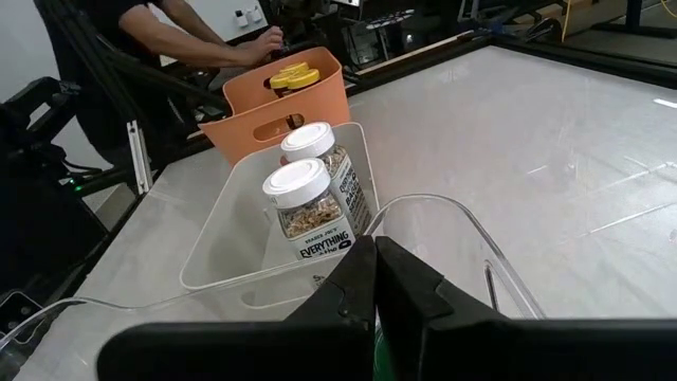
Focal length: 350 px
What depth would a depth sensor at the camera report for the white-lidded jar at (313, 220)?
~21.9 cm
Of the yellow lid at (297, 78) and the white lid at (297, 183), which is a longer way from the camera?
The yellow lid
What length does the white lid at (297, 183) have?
~3.9 cm
